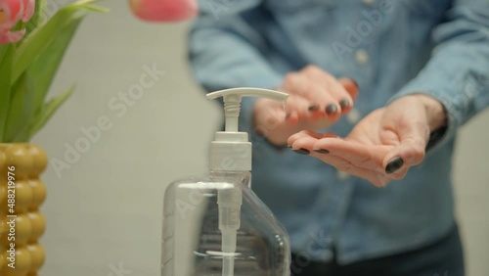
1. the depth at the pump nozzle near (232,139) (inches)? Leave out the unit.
27
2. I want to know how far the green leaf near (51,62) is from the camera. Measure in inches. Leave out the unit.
31
